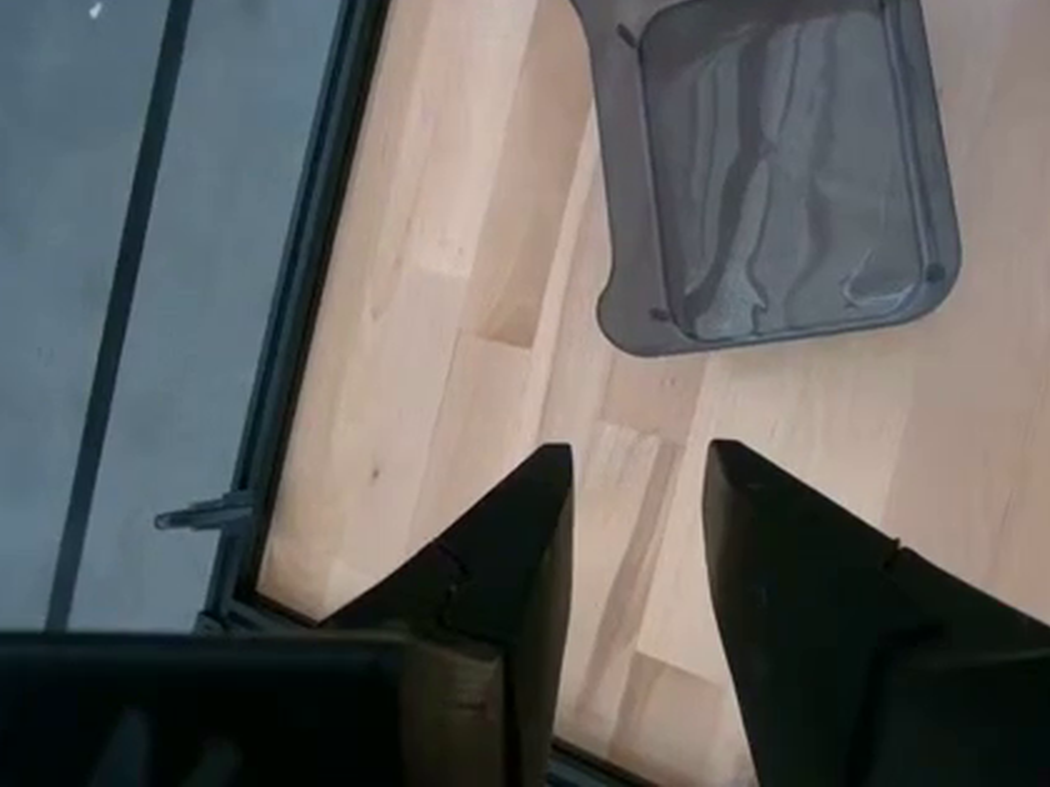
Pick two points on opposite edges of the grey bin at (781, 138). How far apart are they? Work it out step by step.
Physical size ≈ 15.0 cm
Edges: (599, 132), (932, 95)
Apparent size = √((932 - 599)² + (132 - 95)²) = 335 px
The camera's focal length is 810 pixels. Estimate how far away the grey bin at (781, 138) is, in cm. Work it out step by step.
Depth = focal length · physical size / apparent size = 810 · 15.0 / 335 = 36.3 cm
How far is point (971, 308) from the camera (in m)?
0.35
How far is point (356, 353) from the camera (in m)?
0.48
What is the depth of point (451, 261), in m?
0.46
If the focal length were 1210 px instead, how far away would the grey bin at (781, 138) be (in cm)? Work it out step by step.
Depth = focal length · physical size / apparent size = 1210 · 15.0 / 335 = 54.2 cm
